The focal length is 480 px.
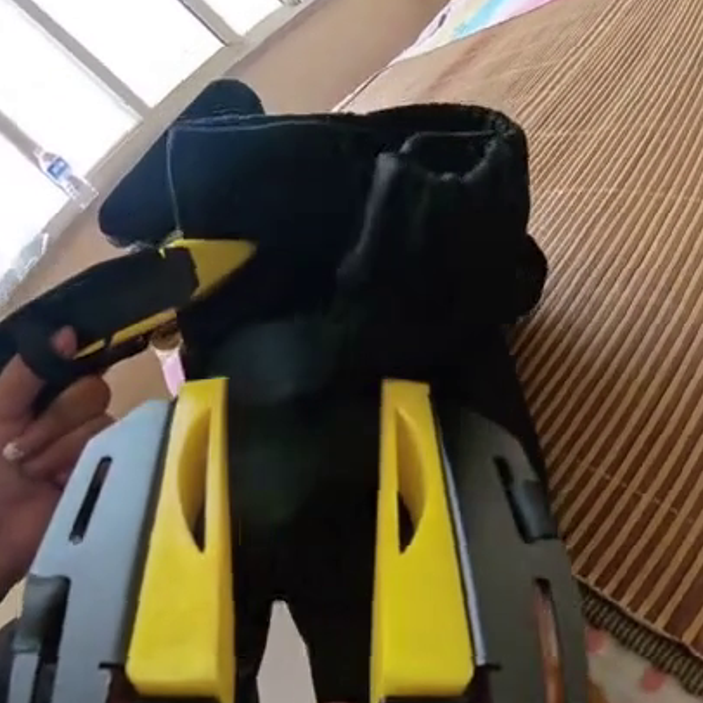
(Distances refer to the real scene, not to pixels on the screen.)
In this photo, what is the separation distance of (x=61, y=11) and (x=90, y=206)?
2.734 ft

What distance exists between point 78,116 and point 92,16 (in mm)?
427

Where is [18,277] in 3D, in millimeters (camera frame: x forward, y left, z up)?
(1503, 1212, 295)

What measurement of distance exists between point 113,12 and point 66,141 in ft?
1.85

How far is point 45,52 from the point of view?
4.630 feet

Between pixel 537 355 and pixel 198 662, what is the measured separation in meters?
0.30

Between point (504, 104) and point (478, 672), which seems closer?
point (478, 672)

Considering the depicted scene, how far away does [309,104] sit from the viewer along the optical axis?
172.3cm

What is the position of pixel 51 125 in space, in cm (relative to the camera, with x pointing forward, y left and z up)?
(149.3, 109.6, 87.7)

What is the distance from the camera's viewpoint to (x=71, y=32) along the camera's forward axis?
1440 millimetres

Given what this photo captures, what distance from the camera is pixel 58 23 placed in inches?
54.58

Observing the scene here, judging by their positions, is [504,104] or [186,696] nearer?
[186,696]

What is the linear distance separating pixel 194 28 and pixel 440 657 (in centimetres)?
219.3

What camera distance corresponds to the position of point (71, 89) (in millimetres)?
1500

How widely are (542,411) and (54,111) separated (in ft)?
6.41

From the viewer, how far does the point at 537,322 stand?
332mm

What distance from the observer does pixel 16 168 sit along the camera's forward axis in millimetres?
1460

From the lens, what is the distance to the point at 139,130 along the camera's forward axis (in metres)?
1.61

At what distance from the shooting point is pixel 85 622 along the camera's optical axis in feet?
0.19

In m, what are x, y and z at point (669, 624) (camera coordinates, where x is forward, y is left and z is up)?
(0.170, -0.146, -0.116)
